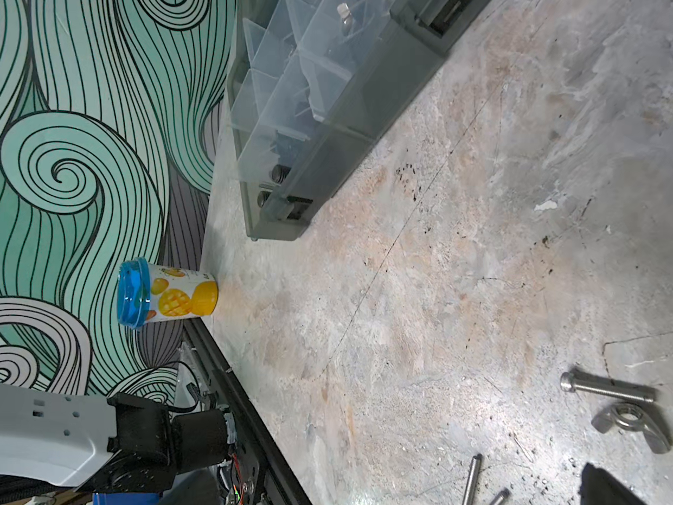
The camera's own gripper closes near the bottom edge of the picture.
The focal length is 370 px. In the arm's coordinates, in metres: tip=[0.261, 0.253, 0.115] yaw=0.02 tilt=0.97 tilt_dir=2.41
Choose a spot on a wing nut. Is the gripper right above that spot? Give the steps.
Wing nut: at (630, 420)
Spot straight below the gripper: (567, 422)
Offset right in the picture ~ 0.027 m
Offset up in the picture ~ 0.005 m
Picture right, in the arm's axes = (cos(yaw), sin(yaw)) = (cos(0.02), sin(0.02)) = (1.000, 0.020)
Picture up, in the arm's axes = (-sin(yaw), cos(yaw)) = (-0.020, 1.000)
Move = offset right * picture right + offset up * picture up = 0.027 * (1.000, 0.020) + 0.005 * (-0.020, 1.000) = (0.027, 0.006) m
New position = tip + move = (0.261, 0.253) + (0.027, 0.006) = (0.288, 0.259) m
Distance to move = sqrt(0.027**2 + 0.006**2) = 0.028 m
Lined up (within 0.02 m)? 0.028 >= 0.02, so no
